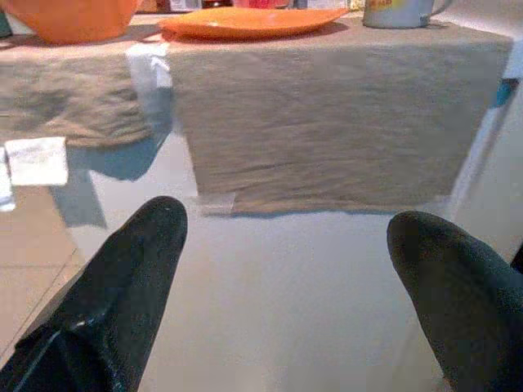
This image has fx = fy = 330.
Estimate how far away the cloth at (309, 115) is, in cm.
33.8
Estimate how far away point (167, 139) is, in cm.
36.2
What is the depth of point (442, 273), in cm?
7.7
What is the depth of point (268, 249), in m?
0.47
